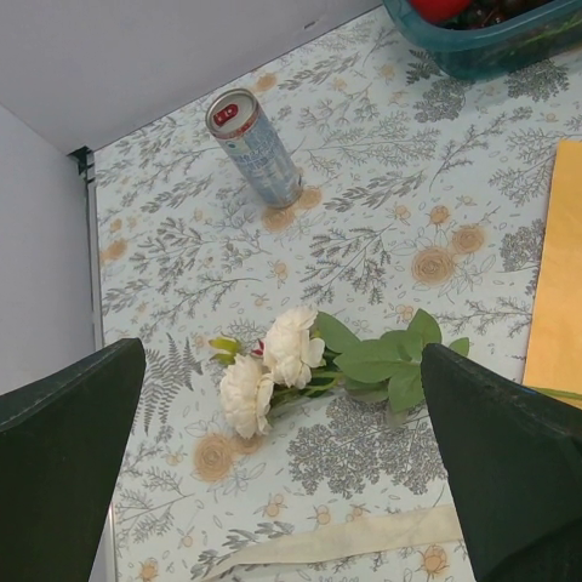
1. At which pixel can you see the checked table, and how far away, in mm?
I can't find the checked table in this picture.
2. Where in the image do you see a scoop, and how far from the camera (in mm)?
There isn't a scoop in this view.
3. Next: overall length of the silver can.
close to 139 mm
